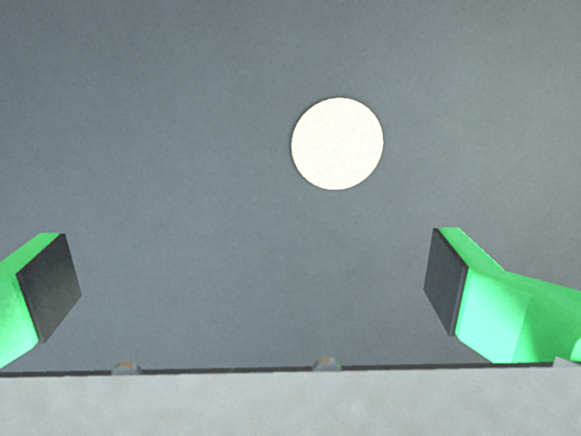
The 3D distance between the coaster at (337, 143) and point (185, 180) comes to 0.15 m.
In terms of distance to the camera, between point (198, 239) and point (440, 359) the larger belongs to point (440, 359).
The nearer to the camera, of point (203, 331) and the coaster at (337, 143), is the coaster at (337, 143).
Point (557, 131) has a depth from the camera of 0.40 m.
